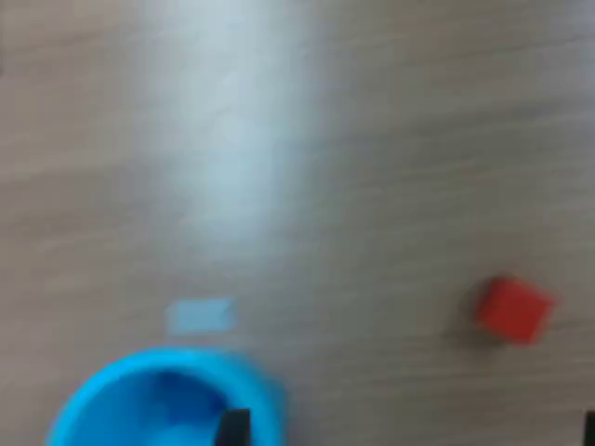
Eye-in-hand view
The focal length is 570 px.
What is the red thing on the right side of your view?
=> It is a small red cube.
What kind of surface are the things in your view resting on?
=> On a wood-grain surface
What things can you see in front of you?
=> Red cube, round blue container, light blue rectangle, wood-grain surface
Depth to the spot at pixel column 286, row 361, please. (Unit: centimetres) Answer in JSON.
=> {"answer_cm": 30.6}
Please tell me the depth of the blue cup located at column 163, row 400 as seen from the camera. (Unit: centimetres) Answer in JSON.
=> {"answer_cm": 30.1}
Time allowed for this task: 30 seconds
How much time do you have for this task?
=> 30 seconds
